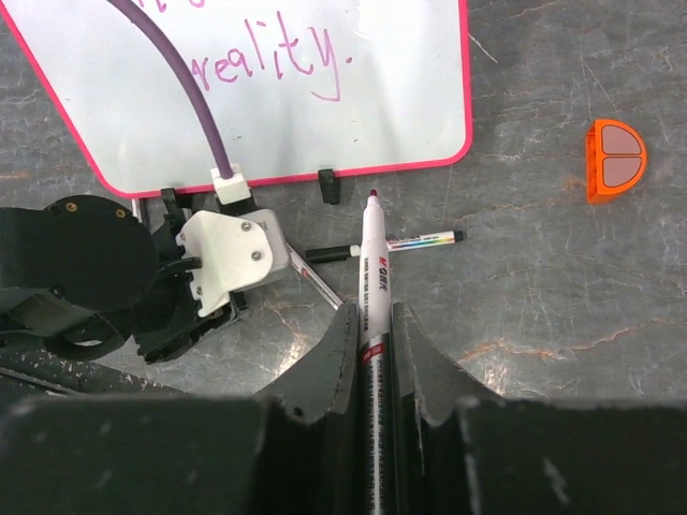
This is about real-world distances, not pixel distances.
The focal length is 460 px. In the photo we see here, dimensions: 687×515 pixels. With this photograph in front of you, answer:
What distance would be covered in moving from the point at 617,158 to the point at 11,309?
1.328 ft

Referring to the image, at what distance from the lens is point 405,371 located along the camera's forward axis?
0.092 meters

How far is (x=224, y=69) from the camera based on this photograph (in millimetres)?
375

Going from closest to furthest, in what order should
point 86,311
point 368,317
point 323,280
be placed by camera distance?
1. point 368,317
2. point 86,311
3. point 323,280

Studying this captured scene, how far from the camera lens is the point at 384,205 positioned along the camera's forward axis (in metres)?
0.426

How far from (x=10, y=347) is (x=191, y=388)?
8.04 inches

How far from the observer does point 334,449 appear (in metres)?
0.066

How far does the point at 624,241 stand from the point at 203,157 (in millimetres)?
374

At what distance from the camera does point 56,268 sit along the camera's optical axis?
0.207m

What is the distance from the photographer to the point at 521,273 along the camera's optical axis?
0.386m

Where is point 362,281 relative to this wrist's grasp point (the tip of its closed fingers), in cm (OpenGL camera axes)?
(-0.5, 1.0, -0.2)

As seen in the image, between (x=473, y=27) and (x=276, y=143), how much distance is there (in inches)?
8.63

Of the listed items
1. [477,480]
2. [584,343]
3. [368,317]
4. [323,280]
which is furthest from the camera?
[323,280]

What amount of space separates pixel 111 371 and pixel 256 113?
0.943ft

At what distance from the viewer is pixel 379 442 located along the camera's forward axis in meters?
0.098

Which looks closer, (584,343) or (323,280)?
(584,343)

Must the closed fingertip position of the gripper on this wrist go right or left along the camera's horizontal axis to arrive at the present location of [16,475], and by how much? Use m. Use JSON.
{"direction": "left", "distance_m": 0.034}

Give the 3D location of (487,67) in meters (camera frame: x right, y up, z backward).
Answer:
(0.135, 0.178, -0.422)

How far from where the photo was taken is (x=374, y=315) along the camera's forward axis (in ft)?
0.438

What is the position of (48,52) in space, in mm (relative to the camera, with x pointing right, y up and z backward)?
(-235, 165, -390)

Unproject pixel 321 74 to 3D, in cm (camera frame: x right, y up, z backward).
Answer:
(-1.6, 14.3, -36.4)

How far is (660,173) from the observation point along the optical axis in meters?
0.370

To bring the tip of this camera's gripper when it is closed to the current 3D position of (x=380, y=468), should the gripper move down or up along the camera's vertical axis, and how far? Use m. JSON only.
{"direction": "down", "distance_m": 0.025}

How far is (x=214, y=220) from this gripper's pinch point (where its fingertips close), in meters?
0.173

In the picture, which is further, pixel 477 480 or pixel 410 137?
pixel 410 137

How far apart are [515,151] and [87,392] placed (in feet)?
1.541

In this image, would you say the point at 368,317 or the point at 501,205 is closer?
the point at 368,317
